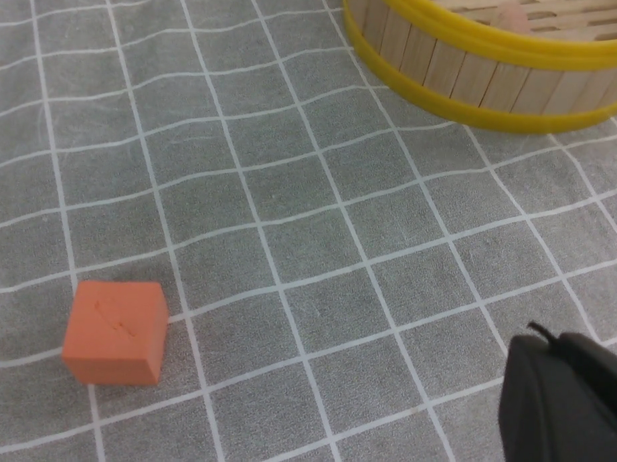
What's the orange cube's width? (Unit: mm) Answer in JSON. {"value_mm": 43}
How much is the distance from the white-gridged grey tablecloth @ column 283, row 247 to the orange cube @ column 116, row 331? (Unit: mm) Answer in JSON. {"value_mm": 100}
